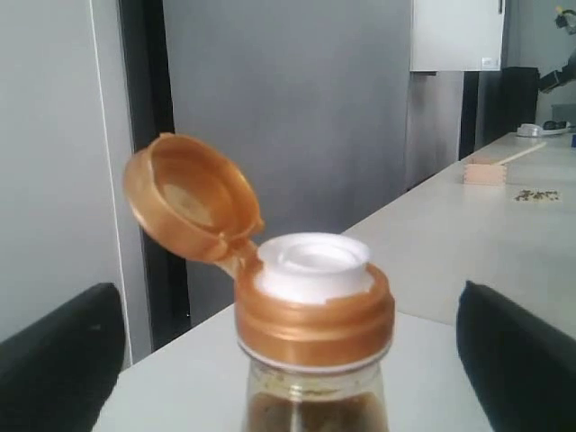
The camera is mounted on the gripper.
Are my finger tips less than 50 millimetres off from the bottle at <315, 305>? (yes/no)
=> Yes
